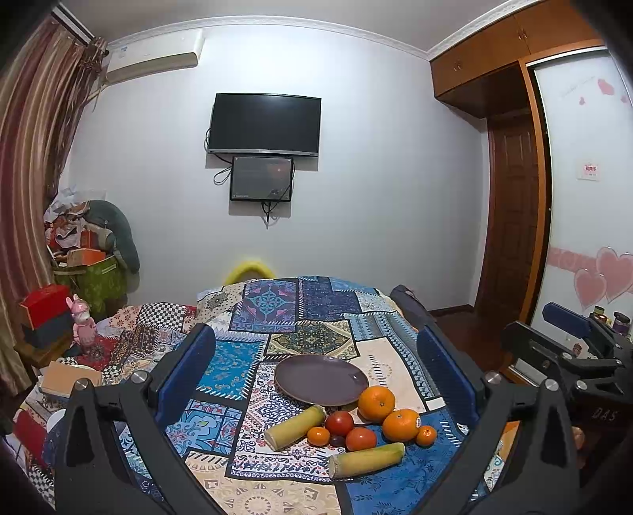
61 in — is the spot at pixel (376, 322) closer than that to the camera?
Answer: yes
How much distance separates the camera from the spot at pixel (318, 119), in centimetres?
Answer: 146.0
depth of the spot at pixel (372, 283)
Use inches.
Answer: 73.3
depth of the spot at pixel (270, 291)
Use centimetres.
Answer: 83.3
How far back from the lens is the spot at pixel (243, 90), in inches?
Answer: 53.4
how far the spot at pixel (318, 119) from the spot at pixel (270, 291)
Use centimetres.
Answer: 122.5
